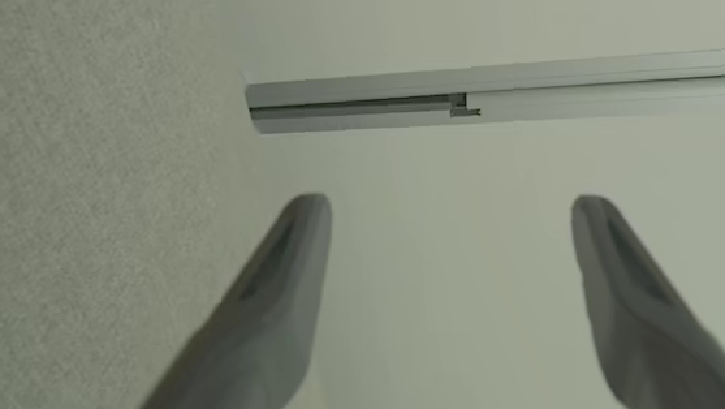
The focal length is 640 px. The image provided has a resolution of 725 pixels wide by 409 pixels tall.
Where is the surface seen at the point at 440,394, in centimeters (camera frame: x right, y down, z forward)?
(11.7, 27.7, 94.1)

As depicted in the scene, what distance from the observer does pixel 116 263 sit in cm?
26.8

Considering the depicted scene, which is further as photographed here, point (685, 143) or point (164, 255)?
point (685, 143)

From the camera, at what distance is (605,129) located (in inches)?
27.00

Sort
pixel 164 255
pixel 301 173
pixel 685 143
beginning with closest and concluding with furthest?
pixel 164 255, pixel 685 143, pixel 301 173

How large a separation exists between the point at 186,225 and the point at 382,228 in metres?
0.503

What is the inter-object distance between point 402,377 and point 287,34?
1.669ft

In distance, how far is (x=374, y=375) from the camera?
94.2 cm

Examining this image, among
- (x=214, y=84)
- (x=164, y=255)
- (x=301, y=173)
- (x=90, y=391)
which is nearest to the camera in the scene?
(x=90, y=391)

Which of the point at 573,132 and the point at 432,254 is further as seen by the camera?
the point at 432,254

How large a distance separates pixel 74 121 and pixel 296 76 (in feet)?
1.621

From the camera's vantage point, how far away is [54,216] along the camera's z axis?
23.6 centimetres

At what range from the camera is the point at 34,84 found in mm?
229

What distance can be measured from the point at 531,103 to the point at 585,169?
0.104m

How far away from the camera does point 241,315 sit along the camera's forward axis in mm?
86

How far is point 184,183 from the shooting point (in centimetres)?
32.5

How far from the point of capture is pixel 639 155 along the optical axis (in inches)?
27.06

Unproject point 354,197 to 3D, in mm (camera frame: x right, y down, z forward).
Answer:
(-6, -8, 798)

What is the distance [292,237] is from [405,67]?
0.623 metres

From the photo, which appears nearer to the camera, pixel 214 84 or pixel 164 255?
pixel 164 255

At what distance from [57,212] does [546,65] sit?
0.547 meters

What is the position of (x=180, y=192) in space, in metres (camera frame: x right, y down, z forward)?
(-0.084, -0.006, 0.322)

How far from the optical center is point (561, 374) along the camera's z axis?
0.885 m
